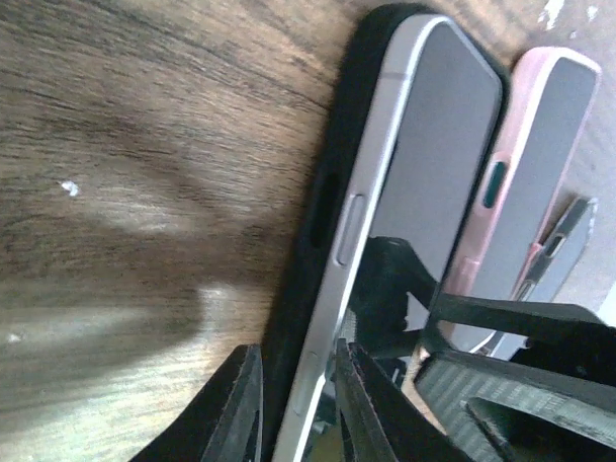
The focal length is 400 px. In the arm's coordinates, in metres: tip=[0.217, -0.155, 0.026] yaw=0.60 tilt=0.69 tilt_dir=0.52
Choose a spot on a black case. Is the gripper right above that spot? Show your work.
Black case: at (288, 322)
Where the gripper would land: (276, 346)
Offset right in the picture: about 0.005 m
Offset up in the picture: about 0.004 m
Picture right, in the arm's axes = (cos(yaw), sin(yaw)) = (cos(0.60), sin(0.60)) = (0.825, 0.565)
Picture up, in the arm's axes = (-sin(yaw), cos(yaw)) = (-0.565, 0.825)
Move = offset right * picture right + offset up * picture up = 0.005 * (0.825, 0.565) + 0.004 * (-0.565, 0.825) = (0.002, 0.006) m
Goal = tip + move = (0.217, -0.155) + (0.002, 0.006) = (0.219, -0.149) m
Distance to move = sqrt(0.002^2 + 0.006^2) = 0.006 m
Lined up (within 0.02 m)? 0.006 < 0.02, so yes
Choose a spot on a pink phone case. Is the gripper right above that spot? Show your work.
Pink phone case: at (531, 72)
Where the gripper would land: (276, 346)
Offset right in the picture: about 0.119 m
Offset up in the picture: about 0.055 m
Picture right, in the arm's axes = (cos(yaw), sin(yaw)) = (cos(0.60), sin(0.60)) = (0.825, 0.565)
Picture up, in the arm's axes = (-sin(yaw), cos(yaw)) = (-0.565, 0.825)
Move = offset right * picture right + offset up * picture up = 0.119 * (0.825, 0.565) + 0.055 * (-0.565, 0.825) = (0.067, 0.113) m
Goal = tip + move = (0.217, -0.155) + (0.067, 0.113) = (0.284, -0.042) m
Distance to move = sqrt(0.067^2 + 0.113^2) = 0.131 m
Lined up (within 0.02 m)? 0.131 >= 0.02, so no
